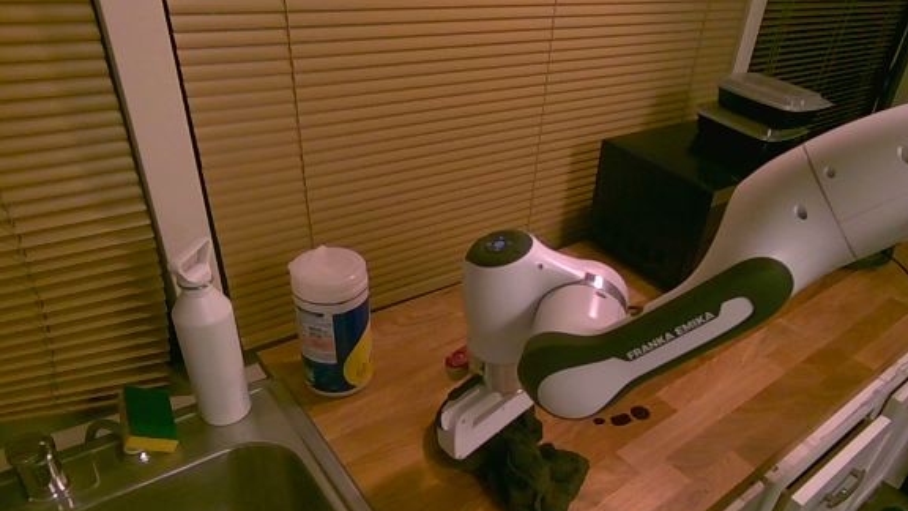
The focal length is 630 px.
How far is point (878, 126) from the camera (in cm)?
48.8
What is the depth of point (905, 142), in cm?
47.2
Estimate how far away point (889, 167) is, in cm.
47.6
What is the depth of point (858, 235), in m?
0.501
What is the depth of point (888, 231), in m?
0.497
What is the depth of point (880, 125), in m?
0.488
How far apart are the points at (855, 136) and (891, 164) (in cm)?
3.7
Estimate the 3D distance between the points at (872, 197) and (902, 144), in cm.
4.3
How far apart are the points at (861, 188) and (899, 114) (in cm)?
6.5
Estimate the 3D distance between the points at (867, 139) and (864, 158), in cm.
1.6
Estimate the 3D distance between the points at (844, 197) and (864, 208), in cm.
1.7
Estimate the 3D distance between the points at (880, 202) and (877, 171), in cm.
2.4
